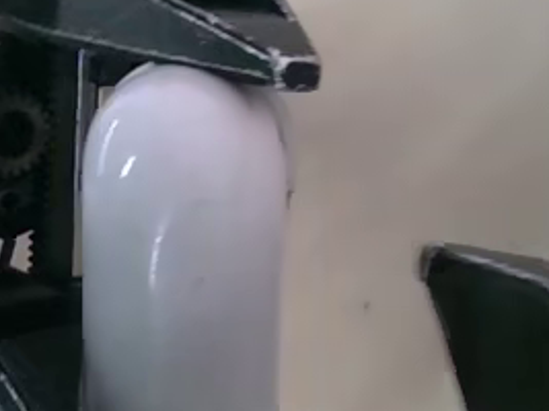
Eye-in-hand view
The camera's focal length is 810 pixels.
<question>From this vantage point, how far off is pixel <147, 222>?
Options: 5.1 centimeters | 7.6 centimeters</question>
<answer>7.6 centimeters</answer>
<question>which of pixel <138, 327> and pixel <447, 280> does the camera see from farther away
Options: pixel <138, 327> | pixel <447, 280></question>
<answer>pixel <447, 280></answer>
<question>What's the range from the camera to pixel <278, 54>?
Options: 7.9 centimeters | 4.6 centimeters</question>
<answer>7.9 centimeters</answer>
